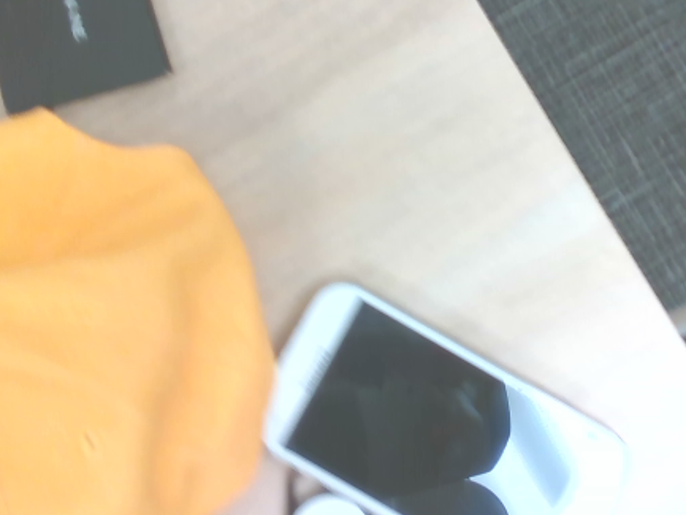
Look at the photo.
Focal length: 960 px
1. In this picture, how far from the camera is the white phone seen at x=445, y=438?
Roughly 35.0 centimetres.
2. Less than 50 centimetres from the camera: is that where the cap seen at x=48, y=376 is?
Yes
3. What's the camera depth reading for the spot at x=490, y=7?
The camera is 106.2 centimetres from the spot at x=490, y=7.
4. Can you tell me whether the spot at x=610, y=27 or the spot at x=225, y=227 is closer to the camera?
The spot at x=225, y=227, by the look of it.
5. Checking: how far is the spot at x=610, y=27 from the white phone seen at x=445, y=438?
Approximately 81.8 centimetres.
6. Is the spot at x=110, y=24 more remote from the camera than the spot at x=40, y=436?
Yes
